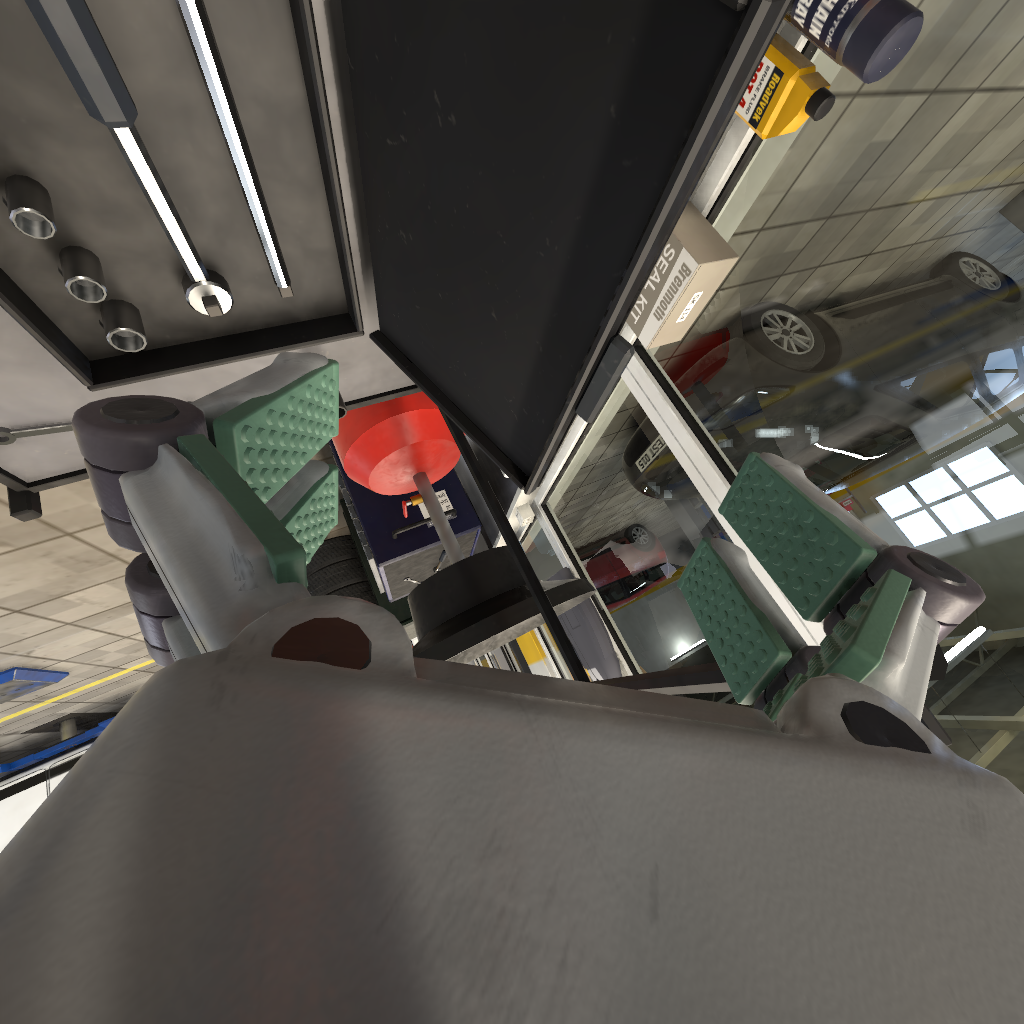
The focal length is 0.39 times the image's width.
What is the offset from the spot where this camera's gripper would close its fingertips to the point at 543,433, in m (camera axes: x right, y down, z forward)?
(0.024, -0.068, 0.286)

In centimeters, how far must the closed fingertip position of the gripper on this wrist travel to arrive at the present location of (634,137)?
20.0

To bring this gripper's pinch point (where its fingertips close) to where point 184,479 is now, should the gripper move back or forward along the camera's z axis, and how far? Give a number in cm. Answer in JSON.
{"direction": "back", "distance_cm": 7.2}

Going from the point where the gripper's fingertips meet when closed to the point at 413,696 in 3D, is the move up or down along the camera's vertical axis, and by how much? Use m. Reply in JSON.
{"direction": "down", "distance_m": 0.022}

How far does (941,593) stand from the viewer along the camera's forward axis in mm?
75

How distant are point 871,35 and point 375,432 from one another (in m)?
1.096

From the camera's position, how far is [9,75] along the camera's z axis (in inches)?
10.82

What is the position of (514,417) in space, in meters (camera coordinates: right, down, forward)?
(0.002, -0.095, 0.435)

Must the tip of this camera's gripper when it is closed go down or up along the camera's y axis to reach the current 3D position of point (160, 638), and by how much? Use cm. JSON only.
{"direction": "down", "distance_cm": 3.1}

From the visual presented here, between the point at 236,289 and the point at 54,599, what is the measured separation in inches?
125.04

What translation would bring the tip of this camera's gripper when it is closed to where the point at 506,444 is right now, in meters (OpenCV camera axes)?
(-0.012, -0.067, 0.350)

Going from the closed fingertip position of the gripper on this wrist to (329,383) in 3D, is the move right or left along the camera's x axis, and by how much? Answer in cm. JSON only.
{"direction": "left", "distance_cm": 5.1}

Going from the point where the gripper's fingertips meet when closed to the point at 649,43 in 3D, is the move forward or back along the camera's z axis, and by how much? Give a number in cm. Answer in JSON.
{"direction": "forward", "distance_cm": 5.7}

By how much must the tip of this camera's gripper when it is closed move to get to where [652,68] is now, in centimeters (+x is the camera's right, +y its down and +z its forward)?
(5.5, -18.7, 6.1)

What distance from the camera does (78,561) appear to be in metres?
2.287

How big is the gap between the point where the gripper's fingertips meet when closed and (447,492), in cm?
193.4

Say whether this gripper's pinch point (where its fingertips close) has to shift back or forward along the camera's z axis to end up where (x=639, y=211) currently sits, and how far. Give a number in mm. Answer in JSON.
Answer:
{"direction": "forward", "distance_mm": 101}

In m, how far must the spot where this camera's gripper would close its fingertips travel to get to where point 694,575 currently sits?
0.059

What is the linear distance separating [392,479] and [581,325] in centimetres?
109.2

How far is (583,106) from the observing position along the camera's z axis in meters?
0.219
